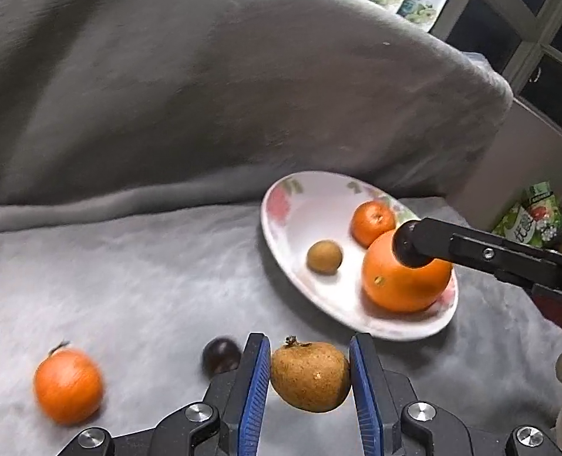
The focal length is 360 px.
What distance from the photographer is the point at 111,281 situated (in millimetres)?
208

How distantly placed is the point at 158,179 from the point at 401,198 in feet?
0.96

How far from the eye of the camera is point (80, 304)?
188 mm

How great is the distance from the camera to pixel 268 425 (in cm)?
17.6

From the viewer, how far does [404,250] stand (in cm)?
17.6

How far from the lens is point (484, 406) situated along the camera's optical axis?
0.728 feet

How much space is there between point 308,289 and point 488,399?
0.576 feet

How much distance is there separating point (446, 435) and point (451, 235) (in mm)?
114

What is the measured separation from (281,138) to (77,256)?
18.6 cm

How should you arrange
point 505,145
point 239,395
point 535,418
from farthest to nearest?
point 505,145 > point 535,418 > point 239,395

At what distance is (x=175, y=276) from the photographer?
0.755 feet

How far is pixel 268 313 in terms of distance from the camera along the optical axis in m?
0.23

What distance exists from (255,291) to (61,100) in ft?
0.60

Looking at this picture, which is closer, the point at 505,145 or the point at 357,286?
the point at 357,286

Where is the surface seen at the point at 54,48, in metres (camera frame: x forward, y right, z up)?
(0.159, -0.132, 0.105)

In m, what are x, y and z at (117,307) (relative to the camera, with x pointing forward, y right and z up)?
(0.197, -0.099, -0.046)

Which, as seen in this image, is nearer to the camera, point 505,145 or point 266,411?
point 266,411

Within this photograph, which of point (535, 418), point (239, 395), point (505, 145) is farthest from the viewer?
point (505, 145)

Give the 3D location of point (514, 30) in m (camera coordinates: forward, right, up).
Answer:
(1.315, 1.119, 1.009)

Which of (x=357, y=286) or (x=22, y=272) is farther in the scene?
(x=357, y=286)

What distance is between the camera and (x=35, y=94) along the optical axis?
17.3cm

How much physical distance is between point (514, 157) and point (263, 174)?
0.49 m

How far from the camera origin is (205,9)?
0.18 metres
